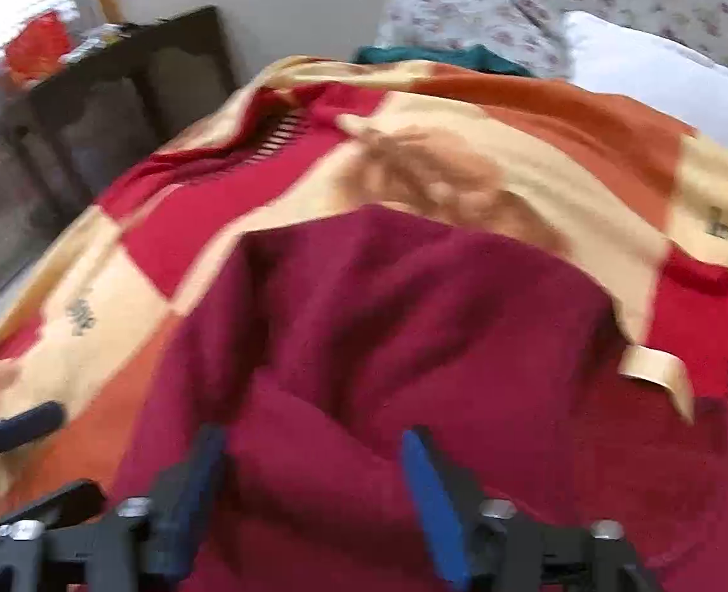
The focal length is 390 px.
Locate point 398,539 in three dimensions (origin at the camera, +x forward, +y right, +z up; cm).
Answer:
(10.1, 1.2, -7.3)

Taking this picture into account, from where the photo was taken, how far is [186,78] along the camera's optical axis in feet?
4.788

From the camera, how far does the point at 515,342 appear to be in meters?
0.139

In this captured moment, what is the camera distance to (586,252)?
20.5cm

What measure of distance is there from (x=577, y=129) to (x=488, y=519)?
0.312m

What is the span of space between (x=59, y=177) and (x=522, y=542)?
2092 mm

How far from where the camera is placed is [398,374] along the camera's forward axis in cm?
13.6

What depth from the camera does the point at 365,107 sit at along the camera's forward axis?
1.013 feet

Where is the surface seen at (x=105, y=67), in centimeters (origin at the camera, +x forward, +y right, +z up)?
(96.8, -85.7, 83.4)

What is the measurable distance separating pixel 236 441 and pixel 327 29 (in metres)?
1.320

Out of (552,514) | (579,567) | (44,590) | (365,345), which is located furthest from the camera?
(365,345)

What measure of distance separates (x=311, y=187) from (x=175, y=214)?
109 mm

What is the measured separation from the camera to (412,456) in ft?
0.337

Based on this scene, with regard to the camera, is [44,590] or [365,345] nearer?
[44,590]

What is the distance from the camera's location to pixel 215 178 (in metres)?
0.291

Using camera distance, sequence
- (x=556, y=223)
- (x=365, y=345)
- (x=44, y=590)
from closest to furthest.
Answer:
1. (x=44, y=590)
2. (x=365, y=345)
3. (x=556, y=223)

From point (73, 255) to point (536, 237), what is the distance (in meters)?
0.392

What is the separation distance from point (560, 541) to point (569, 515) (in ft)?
0.160

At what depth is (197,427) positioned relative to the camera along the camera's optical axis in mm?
122

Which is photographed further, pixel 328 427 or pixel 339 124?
pixel 339 124

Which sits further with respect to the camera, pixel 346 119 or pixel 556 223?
pixel 346 119

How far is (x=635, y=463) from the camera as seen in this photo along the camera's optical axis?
0.106 meters

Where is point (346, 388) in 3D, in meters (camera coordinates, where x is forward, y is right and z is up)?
(0.136, -0.006, -0.033)
